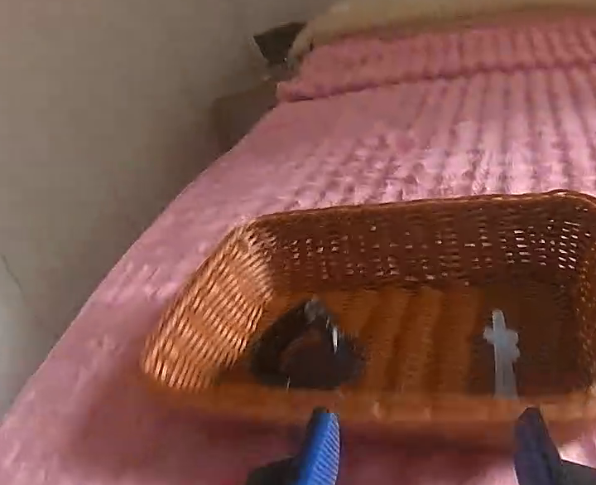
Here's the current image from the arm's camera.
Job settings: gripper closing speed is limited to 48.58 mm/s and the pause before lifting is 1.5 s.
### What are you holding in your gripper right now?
Nothing, the gripper is empty.

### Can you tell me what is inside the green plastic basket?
The basket is brown wicker rather than green plastic, and it holds a dark looped object and a pale cross-shaped one.

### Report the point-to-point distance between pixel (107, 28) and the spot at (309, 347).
1.42 m

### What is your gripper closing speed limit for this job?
My gripper closing speed is limited to 48.58 mm/s.

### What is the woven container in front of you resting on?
It is resting on a pink, ridged bedspread.

